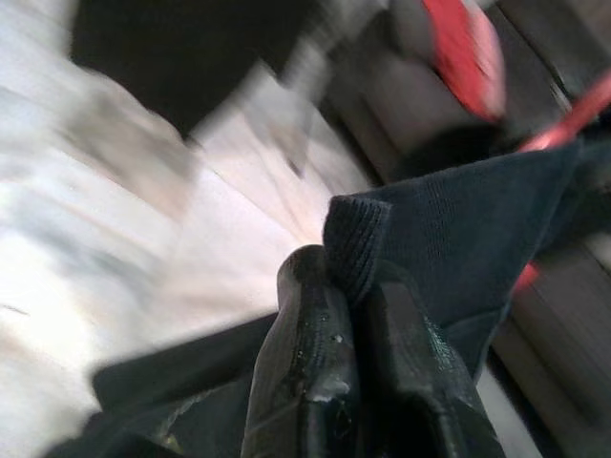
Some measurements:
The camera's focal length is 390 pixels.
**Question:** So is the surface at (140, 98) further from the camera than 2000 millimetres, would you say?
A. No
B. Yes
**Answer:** A

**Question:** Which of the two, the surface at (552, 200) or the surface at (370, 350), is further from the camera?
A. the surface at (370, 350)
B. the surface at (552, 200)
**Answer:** B

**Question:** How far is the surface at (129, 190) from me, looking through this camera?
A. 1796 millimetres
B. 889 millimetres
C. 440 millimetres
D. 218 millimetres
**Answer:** B

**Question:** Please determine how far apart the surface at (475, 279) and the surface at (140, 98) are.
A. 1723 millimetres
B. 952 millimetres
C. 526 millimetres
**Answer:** B

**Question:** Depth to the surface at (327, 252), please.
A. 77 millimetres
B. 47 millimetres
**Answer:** A

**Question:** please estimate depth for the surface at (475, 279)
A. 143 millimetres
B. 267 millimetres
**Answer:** A

